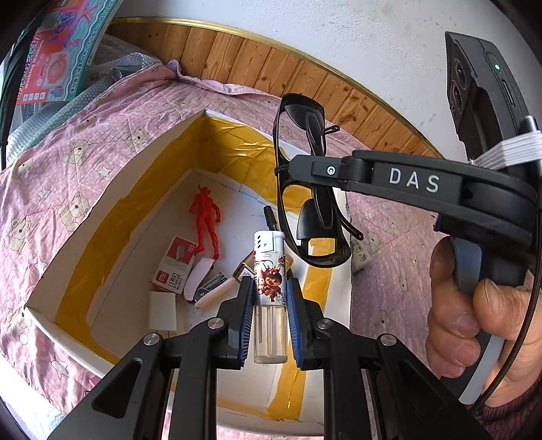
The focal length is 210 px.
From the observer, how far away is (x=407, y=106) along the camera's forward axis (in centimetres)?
52.5

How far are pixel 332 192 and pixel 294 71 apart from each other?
57.5 cm

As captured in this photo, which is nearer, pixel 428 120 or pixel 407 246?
pixel 407 246

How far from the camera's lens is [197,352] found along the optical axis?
0.194 feet

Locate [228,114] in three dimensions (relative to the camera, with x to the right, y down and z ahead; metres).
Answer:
(-0.108, -0.268, 0.480)

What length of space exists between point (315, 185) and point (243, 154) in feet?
0.62

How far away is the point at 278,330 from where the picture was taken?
0.350ft

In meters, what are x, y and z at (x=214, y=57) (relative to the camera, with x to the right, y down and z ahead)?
(-0.174, -0.510, 0.500)

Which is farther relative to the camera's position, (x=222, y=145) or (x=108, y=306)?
(x=222, y=145)

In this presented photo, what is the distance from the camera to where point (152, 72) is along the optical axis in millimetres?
409

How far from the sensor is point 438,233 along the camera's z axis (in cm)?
68.4

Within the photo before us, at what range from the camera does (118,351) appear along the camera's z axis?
5.58 inches

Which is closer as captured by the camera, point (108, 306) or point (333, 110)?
point (108, 306)

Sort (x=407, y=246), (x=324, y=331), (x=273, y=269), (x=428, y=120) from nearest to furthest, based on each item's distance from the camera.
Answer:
1. (x=324, y=331)
2. (x=273, y=269)
3. (x=407, y=246)
4. (x=428, y=120)

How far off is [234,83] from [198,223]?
1.758ft

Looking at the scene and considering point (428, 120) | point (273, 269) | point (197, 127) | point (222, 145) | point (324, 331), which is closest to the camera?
point (324, 331)

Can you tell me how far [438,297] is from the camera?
8.2cm

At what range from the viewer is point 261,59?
0.50m

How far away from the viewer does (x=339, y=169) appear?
11.3 cm

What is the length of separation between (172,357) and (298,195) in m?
0.30

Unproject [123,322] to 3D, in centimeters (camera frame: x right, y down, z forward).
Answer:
(-15.9, 10.8, 16.6)

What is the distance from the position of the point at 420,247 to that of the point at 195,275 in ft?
2.04

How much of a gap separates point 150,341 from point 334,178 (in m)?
0.12
